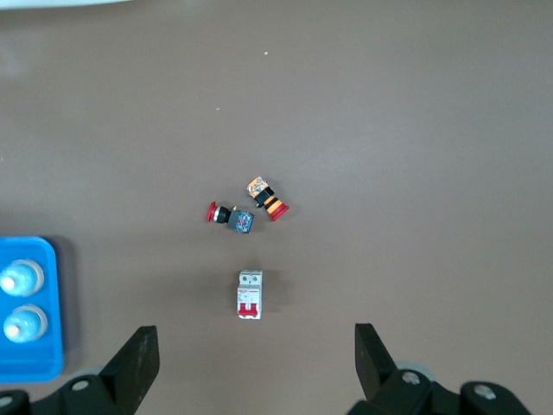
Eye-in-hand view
The white breaker sits 0.392 m from the gripper's fingertips.
